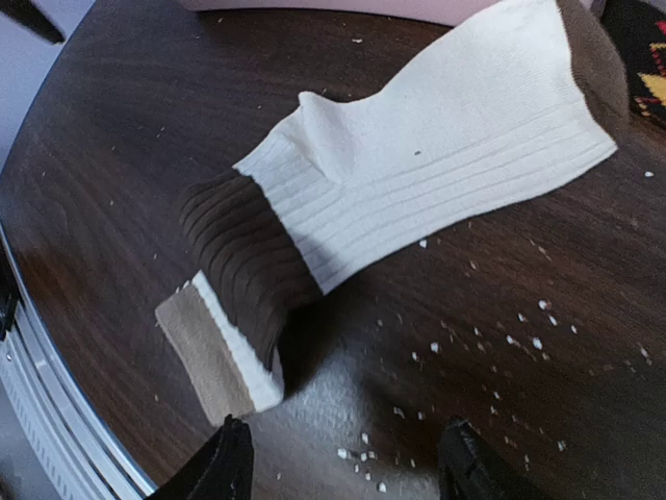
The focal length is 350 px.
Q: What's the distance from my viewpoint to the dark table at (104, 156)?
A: 9 inches
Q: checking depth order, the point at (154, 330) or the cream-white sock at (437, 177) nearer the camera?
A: the cream-white sock at (437, 177)
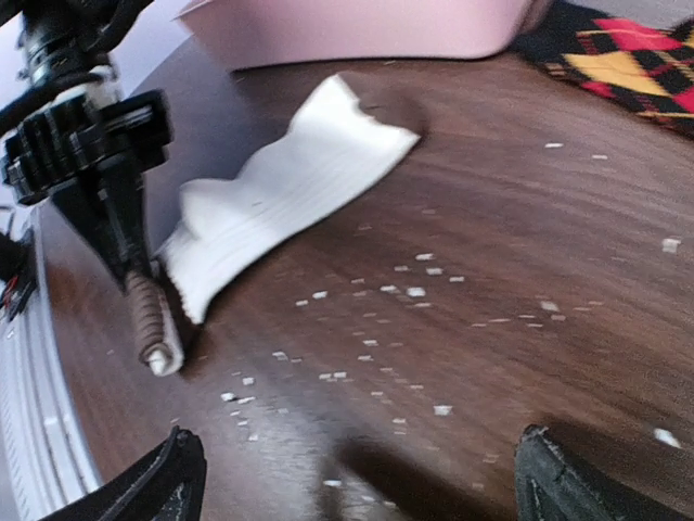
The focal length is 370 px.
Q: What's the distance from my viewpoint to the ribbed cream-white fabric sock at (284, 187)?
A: 7 inches
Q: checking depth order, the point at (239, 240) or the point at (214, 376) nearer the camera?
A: the point at (214, 376)
